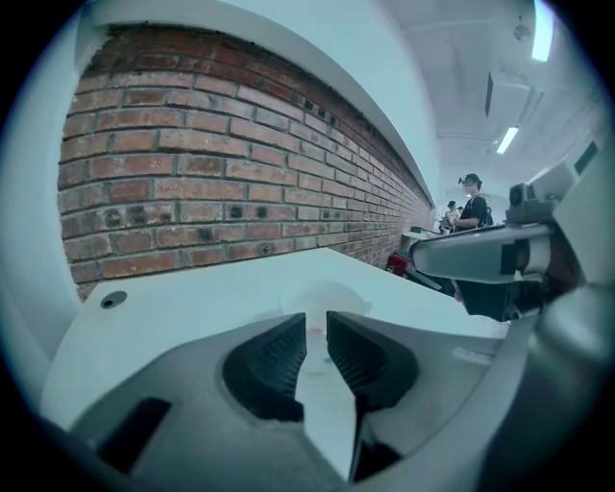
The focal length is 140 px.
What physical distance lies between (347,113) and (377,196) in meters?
0.549

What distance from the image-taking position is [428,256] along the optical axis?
0.093 meters

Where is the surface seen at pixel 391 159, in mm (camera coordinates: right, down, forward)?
(632, -670, 940)

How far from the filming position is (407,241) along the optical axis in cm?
157.4

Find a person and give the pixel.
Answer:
(474, 200)

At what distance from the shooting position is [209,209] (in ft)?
1.094

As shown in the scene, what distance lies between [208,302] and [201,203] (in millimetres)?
245

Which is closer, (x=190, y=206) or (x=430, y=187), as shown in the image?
(x=190, y=206)

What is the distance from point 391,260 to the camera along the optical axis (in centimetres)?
137.7

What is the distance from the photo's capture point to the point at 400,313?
0.855 feet

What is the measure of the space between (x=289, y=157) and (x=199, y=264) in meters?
0.435

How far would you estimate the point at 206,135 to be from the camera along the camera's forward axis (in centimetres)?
26.9

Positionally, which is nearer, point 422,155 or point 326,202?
point 326,202

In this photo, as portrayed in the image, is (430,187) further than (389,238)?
Yes

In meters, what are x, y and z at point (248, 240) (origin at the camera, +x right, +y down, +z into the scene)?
(-0.190, -0.014, 0.428)

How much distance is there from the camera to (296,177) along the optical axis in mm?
479

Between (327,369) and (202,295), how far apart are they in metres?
0.274

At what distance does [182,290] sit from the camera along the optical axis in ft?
0.823
